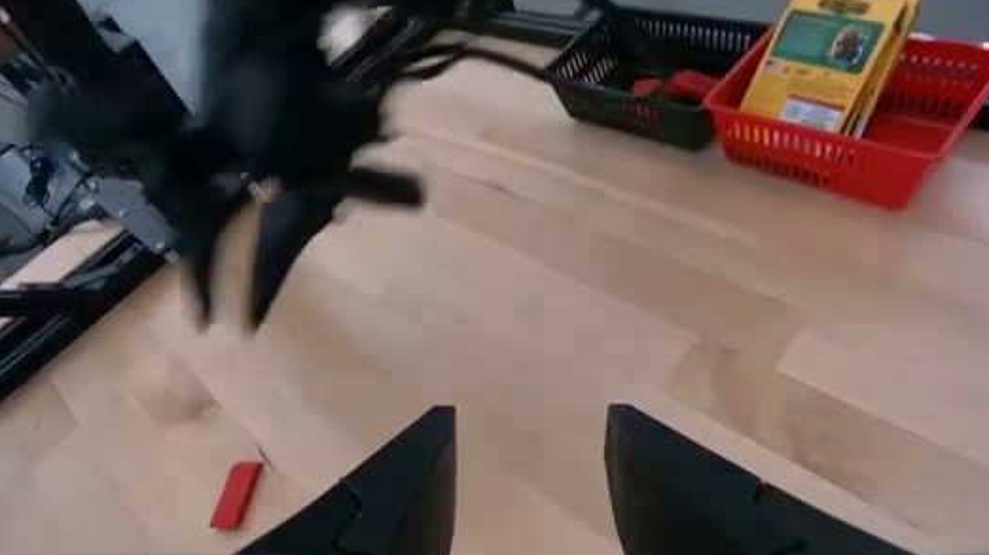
Prompt: pointing at the red tray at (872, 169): required horizontal and vertical move
1: right by 240 millimeters, then up by 13 millimeters 2: left by 240 millimeters, then up by 13 millimeters
Response: 1

Prompt: remaining gripper advance to the red tray?
1: 146 millimeters 2: 306 millimeters 3: 640 millimeters 4: 70 millimeters
Response: 2

